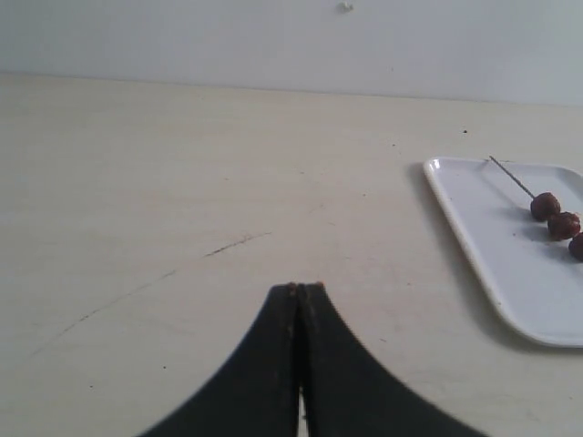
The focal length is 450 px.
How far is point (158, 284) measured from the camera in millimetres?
346

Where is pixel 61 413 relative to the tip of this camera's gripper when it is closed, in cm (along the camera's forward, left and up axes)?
(14.1, 13.3, -9.2)

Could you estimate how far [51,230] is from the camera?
1.262 feet

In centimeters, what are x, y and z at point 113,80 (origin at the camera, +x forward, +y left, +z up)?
(65.8, 25.7, 17.1)

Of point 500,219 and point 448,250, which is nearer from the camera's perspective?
point 448,250

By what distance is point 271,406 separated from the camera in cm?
6.5

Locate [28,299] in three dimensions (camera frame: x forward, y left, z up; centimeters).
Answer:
(32.4, 18.7, -7.3)

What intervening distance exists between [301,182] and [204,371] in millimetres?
240

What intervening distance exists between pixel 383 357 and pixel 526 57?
58.6 cm

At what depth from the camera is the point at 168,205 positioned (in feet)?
1.40

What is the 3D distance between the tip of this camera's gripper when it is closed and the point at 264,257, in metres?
0.26

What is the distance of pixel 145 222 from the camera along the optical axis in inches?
15.92

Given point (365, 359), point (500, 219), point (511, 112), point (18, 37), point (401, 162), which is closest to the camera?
point (365, 359)

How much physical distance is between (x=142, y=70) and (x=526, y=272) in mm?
554

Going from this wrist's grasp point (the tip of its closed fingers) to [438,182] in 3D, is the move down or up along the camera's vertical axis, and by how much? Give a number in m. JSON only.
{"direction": "up", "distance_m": 0.049}

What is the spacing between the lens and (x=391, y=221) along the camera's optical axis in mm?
440

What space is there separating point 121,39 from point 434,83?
46.8cm

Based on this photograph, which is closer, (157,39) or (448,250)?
(448,250)

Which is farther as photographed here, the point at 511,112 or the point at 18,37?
the point at 511,112

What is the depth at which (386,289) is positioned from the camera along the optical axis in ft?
1.19

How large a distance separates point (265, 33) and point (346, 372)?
623 mm

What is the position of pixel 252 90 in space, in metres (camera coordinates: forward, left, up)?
(0.679, 0.056, 0.163)

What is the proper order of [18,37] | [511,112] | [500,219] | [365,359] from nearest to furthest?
[365,359]
[500,219]
[18,37]
[511,112]

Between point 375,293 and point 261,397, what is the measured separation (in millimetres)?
303

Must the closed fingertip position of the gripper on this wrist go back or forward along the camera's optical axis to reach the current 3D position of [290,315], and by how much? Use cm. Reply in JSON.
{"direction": "back", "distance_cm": 2.2}

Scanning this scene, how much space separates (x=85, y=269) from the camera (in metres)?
0.35

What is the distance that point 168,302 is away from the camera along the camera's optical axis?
1.088 ft
